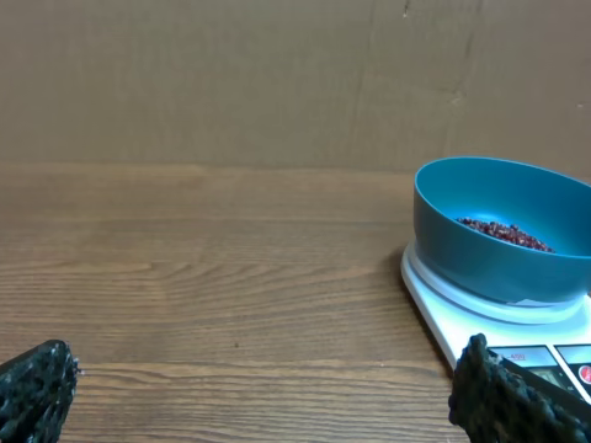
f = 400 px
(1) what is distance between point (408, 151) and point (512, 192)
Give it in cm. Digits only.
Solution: 24.1
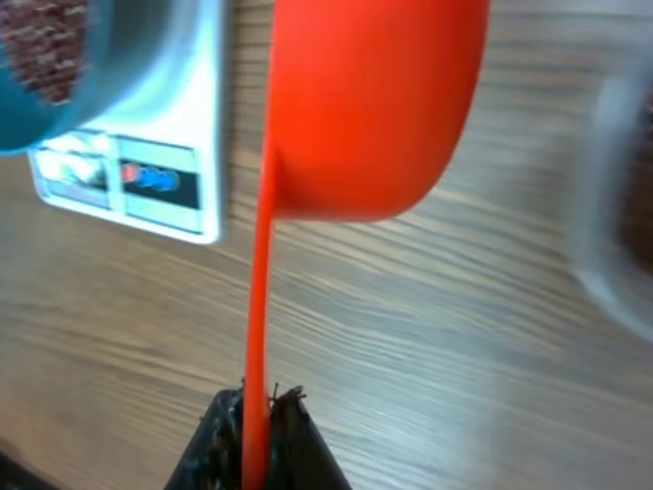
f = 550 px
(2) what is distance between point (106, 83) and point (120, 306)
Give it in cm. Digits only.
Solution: 21.1
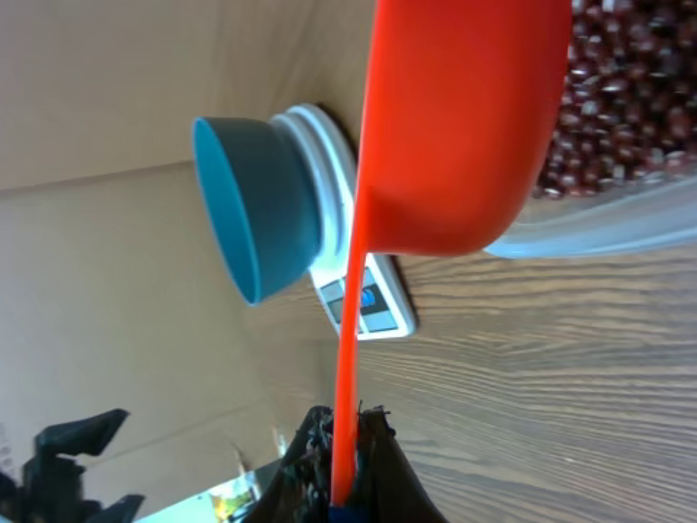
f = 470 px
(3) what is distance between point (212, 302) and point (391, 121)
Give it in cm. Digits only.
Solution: 112.0
